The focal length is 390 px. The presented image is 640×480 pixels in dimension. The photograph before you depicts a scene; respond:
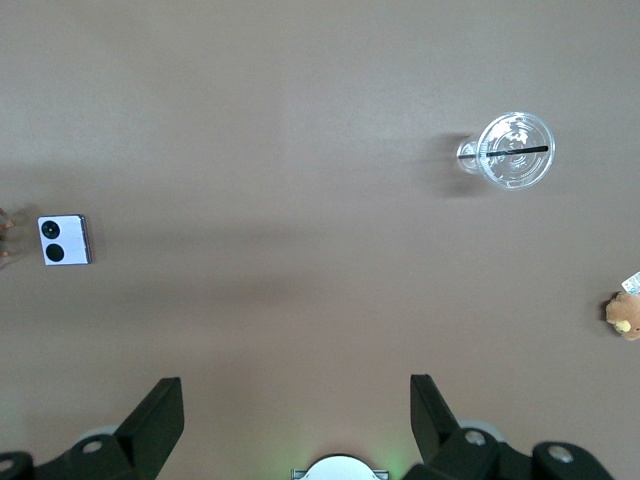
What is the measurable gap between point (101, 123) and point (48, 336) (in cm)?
40.3

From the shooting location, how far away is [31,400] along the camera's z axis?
0.732 meters

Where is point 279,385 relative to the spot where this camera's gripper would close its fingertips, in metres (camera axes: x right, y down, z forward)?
(-0.068, 0.204, 0.544)

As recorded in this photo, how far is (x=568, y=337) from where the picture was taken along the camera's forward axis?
0.670m

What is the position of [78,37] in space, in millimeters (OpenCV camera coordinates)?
(-386, -323, 606)

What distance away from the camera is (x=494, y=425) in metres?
0.708

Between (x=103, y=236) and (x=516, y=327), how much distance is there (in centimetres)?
73.5

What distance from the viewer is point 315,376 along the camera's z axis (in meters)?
0.701

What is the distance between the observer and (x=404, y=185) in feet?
2.073

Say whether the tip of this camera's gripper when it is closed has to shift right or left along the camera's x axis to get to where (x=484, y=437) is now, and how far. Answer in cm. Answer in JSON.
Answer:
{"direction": "right", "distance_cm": 5.4}

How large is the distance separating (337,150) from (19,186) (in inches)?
21.47

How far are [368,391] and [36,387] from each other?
0.626 metres

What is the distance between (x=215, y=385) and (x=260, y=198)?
0.357 metres

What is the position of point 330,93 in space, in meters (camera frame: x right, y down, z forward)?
(0.013, -0.234, 0.609)

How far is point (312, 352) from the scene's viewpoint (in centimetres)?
69.3

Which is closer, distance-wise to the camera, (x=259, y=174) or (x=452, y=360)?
(x=259, y=174)

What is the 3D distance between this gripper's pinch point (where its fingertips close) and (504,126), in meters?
0.443

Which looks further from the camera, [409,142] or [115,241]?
[115,241]

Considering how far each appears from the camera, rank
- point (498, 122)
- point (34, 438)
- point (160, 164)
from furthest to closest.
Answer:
1. point (34, 438)
2. point (160, 164)
3. point (498, 122)

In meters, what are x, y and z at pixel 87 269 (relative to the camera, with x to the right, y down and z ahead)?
(-0.416, 0.049, 0.679)

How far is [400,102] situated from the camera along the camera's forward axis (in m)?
0.608

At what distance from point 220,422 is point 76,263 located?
1.280 feet

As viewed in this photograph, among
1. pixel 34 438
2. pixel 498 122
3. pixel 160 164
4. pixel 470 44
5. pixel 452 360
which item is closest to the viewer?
pixel 498 122

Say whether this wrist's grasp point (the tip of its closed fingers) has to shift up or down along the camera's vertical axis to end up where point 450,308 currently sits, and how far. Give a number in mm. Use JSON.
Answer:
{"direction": "down", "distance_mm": 56}

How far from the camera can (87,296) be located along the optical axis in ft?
2.259

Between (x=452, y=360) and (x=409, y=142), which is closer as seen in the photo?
(x=409, y=142)

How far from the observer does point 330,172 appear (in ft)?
2.074
